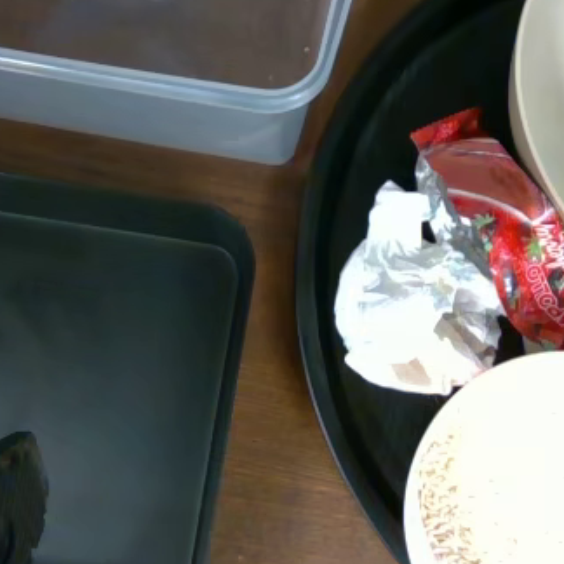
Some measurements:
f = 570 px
Q: Swinging the camera left or right: which one points it more away from the red wrapper?
A: right
B: left
A: B
Q: Which side border of the image, left or right, has less space between it and the red wrapper?
A: left
B: right
A: B
